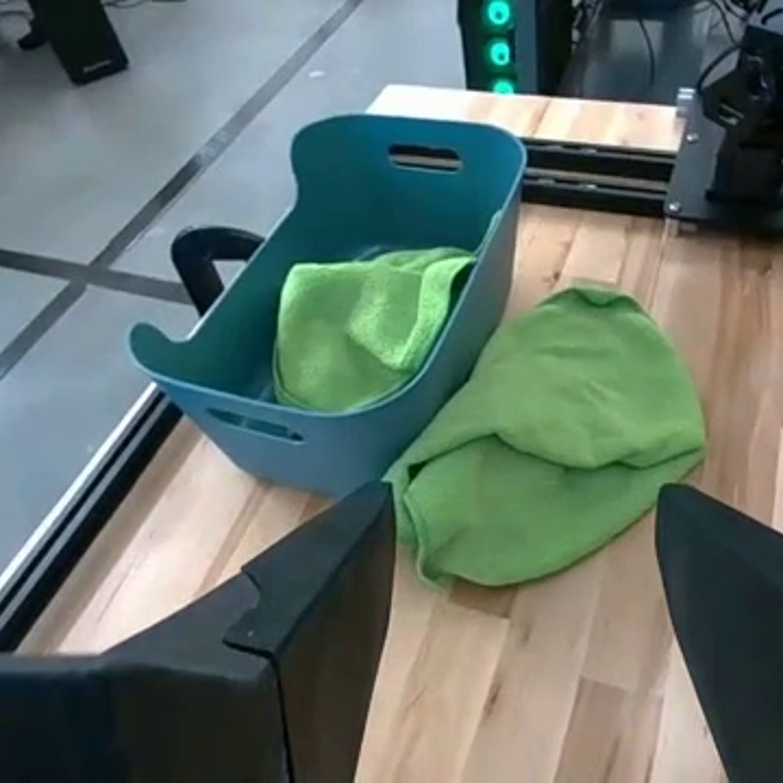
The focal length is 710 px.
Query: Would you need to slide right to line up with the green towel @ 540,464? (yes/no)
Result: Yes
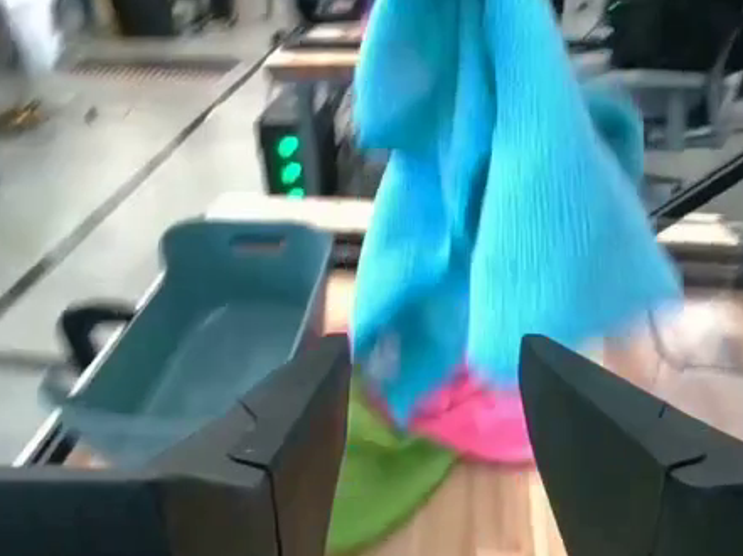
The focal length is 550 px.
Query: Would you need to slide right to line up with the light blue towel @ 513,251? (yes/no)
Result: Yes
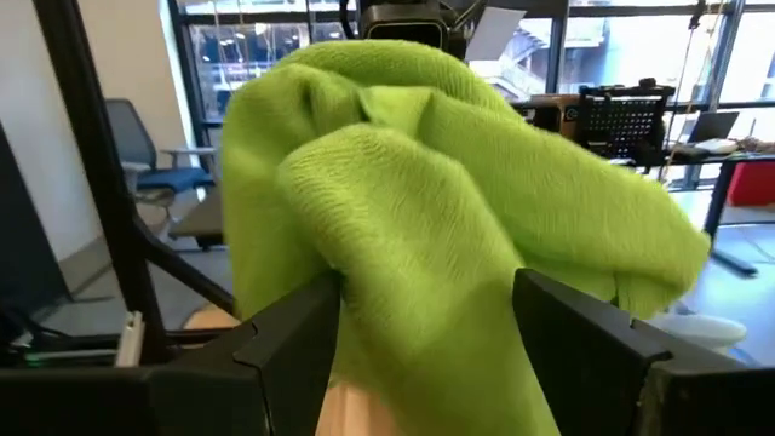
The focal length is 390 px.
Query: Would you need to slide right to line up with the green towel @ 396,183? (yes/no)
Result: No
